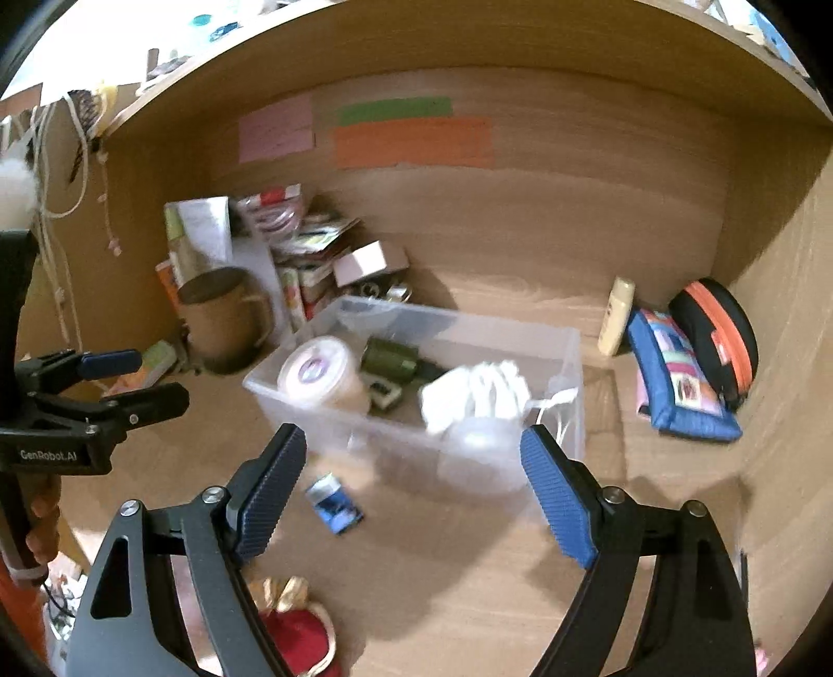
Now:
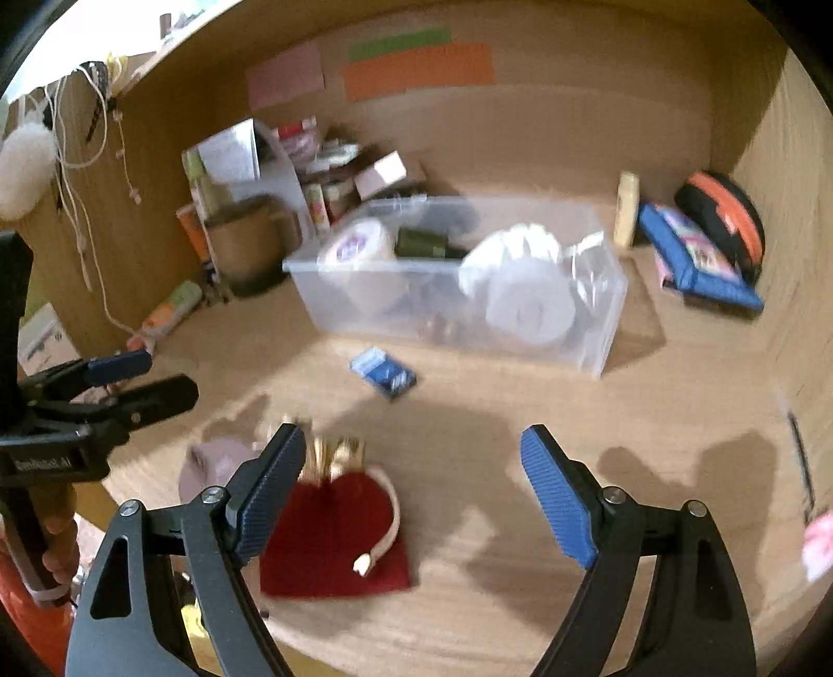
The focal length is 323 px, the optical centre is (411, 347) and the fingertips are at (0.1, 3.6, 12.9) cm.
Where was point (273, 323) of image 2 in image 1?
[238, 417]
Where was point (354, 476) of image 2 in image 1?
[298, 612]
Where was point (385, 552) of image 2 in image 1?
[321, 673]
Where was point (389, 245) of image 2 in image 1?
[352, 368]
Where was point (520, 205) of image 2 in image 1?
[499, 322]
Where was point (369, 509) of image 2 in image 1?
[307, 643]
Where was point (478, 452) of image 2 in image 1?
[418, 596]
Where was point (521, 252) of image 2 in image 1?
[486, 402]
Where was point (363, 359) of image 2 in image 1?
[317, 486]
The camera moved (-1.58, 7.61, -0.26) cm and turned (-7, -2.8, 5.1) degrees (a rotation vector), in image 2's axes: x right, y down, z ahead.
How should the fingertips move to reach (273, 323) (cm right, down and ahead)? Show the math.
In image 1: (238, 417)
Lens distortion: too large to triangulate
Depth ≈ 32.1 cm
Right of the camera ≈ -14.7 cm
Down from the camera ≈ -2.6 cm
Offset = (right, down, depth) − fingertips = (-14.7, -2.6, 32.1) − (0.1, 3.6, 12.9) = (-14.8, -6.2, 19.2) cm
Would the fingertips close on that exact spot? no
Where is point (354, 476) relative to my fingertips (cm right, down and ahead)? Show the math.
In image 1: (298, 612)
Lens distortion: too large to triangulate
Depth ≈ 15.4 cm
Right of the camera ≈ -2.9 cm
Down from the camera ≈ 6.6 cm
Offset = (right, down, depth) − fingertips = (-2.9, 6.6, 15.4) − (0.1, 3.6, 12.9) = (-3.0, 3.0, 2.5) cm
Would the fingertips close on that exact spot? no
